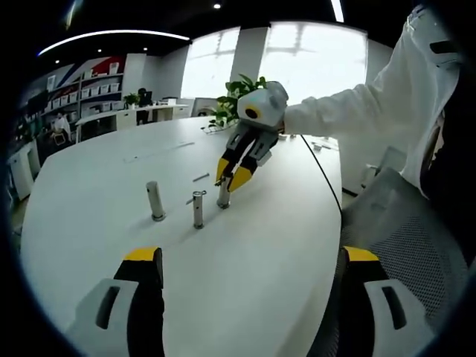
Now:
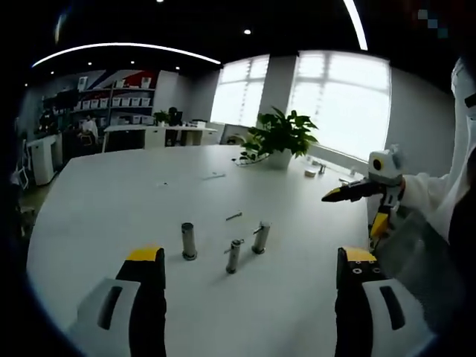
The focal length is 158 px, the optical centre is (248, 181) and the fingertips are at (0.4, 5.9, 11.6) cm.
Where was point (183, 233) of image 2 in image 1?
[148, 193]
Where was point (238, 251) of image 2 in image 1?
[200, 201]
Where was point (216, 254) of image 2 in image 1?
[184, 213]
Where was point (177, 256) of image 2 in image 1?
[146, 219]
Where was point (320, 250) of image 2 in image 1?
[288, 200]
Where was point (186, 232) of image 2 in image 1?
[150, 191]
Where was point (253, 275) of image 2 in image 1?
[220, 228]
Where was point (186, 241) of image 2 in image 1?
[152, 201]
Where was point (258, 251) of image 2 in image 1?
[223, 205]
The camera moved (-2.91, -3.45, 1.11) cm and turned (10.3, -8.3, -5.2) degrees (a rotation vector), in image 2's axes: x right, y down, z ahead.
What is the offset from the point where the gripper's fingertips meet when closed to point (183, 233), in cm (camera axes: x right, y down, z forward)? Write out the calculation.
Same point in image 1: (148, 193)
Lens distortion: too large to triangulate
Depth by eye ~ 20.9 cm
Right of the camera ~ -9.6 cm
Down from the camera ~ 7.7 cm
Offset = (right, down, depth) - fingertips = (-9.6, 7.7, 20.9) - (0.4, 5.9, 11.6) = (-10.0, 1.8, 9.3) cm
Between the fingers? no
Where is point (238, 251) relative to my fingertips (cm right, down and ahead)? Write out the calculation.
Same point in image 1: (200, 201)
Lens distortion: too large to triangulate
Depth by eye ~ 20.6 cm
Right of the camera ~ -1.4 cm
Down from the camera ~ 9.8 cm
Offset = (right, down, depth) - fingertips = (-1.4, 9.8, 20.6) - (0.4, 5.9, 11.6) = (-1.8, 3.9, 9.0) cm
Between the fingers? no
